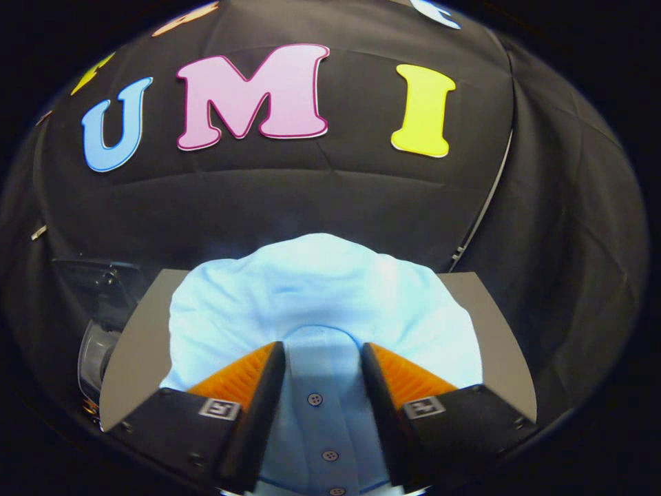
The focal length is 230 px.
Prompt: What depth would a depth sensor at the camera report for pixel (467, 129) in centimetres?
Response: 42.8 centimetres.

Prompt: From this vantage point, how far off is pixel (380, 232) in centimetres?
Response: 60.5 centimetres.

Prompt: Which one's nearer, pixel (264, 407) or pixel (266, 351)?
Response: Pixel (264, 407).

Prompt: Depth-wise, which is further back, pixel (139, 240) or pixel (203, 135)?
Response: Pixel (139, 240).

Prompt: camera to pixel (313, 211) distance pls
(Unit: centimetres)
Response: 54.8 centimetres.

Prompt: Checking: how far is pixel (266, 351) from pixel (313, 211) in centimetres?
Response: 46.4 centimetres.

